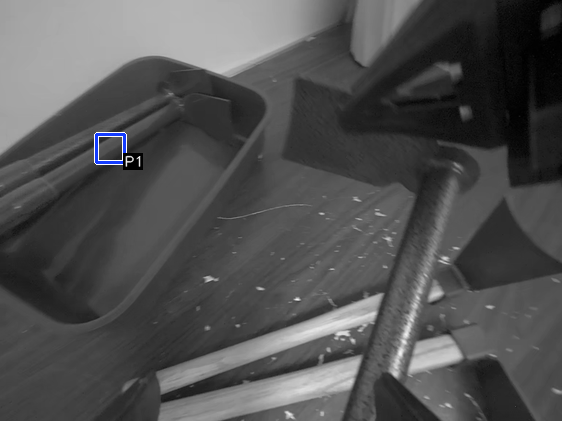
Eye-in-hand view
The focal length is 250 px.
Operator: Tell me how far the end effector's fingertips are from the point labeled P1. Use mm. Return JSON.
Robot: {"value_mm": 332}
